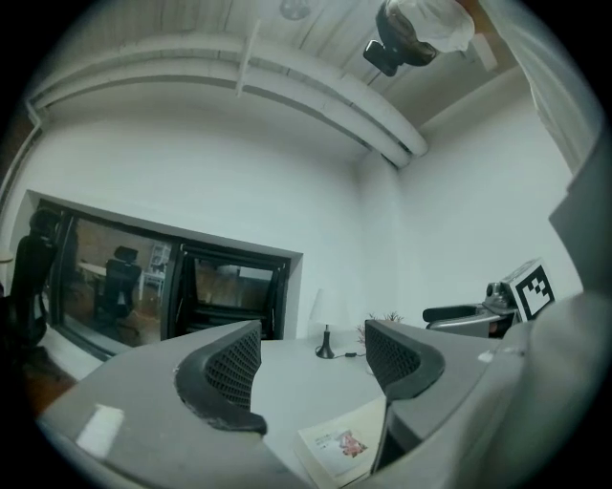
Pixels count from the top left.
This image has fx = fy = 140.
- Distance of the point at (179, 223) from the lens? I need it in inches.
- 28.0 inches.
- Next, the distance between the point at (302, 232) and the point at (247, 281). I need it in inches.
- 27.8 inches.
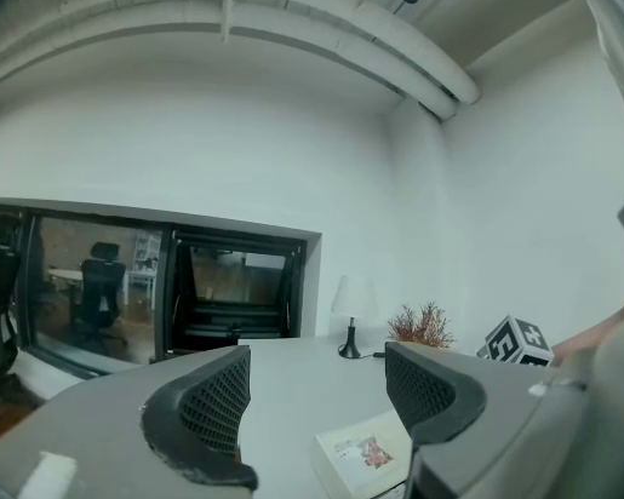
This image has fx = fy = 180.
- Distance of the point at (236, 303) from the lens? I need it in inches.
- 55.8 inches.
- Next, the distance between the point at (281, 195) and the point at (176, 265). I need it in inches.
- 32.6 inches.
